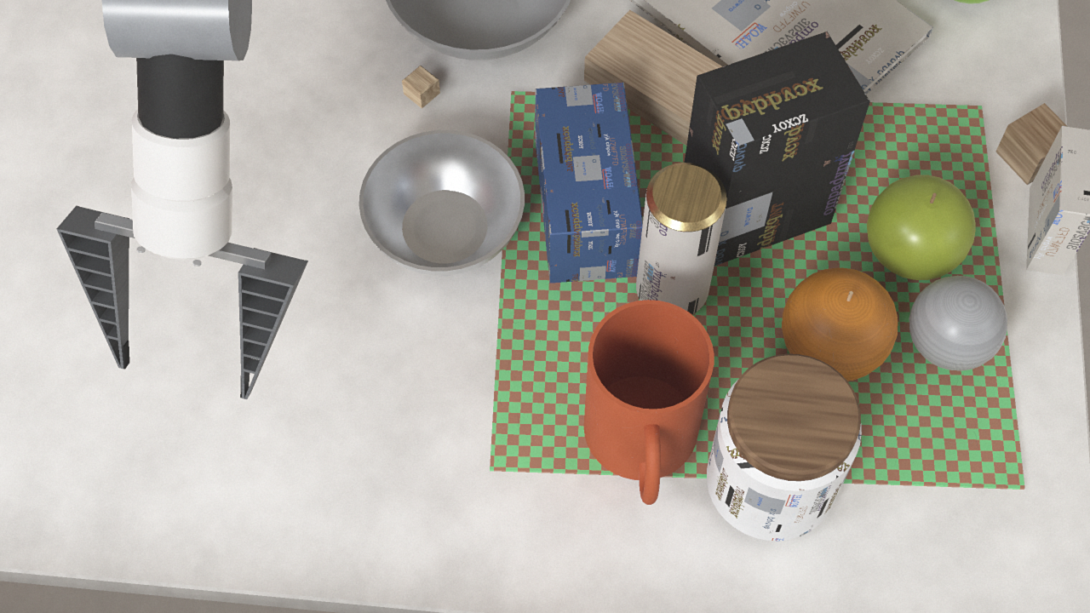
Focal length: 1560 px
How far from the camera would you say the cube at <1029, 141> is (centimeters)?
Answer: 116.5 cm
What's the distance from my viewpoint to the box at <777, 140> (centimeters)?
Answer: 102.6 cm
The bowl at <442, 202> is how far from the camera (centimeters)?
Answer: 117.4 cm
Is the separation between the spot at <909, 121> and the camera under 97 cm? (Y/N)
Answer: N
So how far away from us is the spot at <131, 247> in this picture (centimeters)?
Answer: 116.4 cm
I need the actual distance from the box at <777, 140> to the spot at <131, 247>, not the on-screen one. I need it in centimeters.
Answer: 48.5 cm
So how far away from us is the spot at <687, 117> in this picture (centimeters)?
Answer: 117.8 cm
